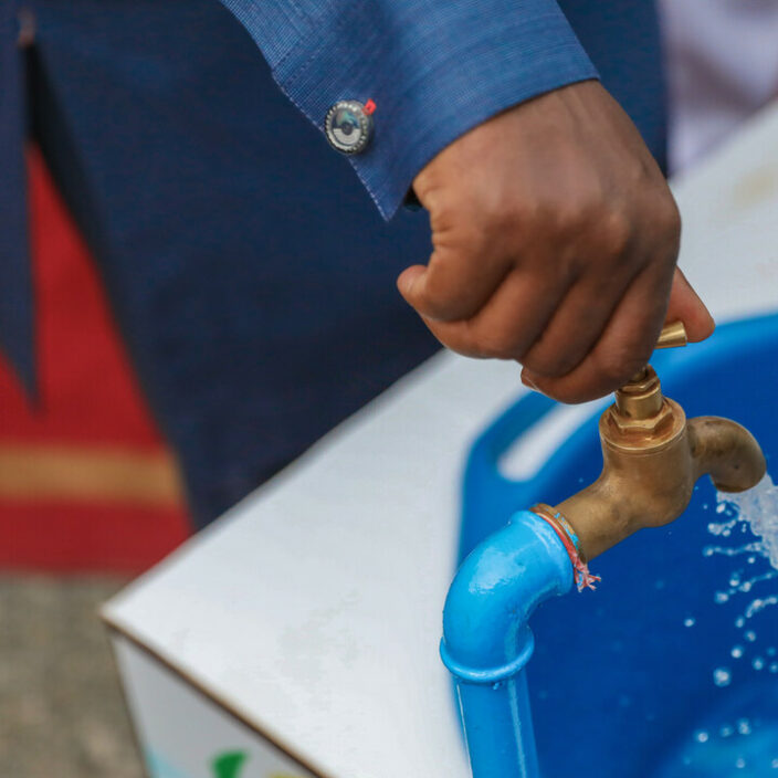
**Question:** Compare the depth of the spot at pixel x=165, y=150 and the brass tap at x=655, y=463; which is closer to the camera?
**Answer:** Looks like the brass tap at x=655, y=463.

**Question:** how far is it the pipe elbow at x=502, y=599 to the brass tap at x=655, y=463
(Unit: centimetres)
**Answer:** Roughly 6.4 centimetres.

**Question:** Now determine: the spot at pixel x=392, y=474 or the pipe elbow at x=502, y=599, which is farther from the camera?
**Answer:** The spot at pixel x=392, y=474 is farther.

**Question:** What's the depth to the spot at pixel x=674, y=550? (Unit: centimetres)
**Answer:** Looks like 74.4 centimetres.

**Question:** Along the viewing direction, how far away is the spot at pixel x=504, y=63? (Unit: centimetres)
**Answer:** I'd estimate 54.1 centimetres.

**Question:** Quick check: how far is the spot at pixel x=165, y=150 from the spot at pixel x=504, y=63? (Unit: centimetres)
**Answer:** I get 38.3 centimetres.

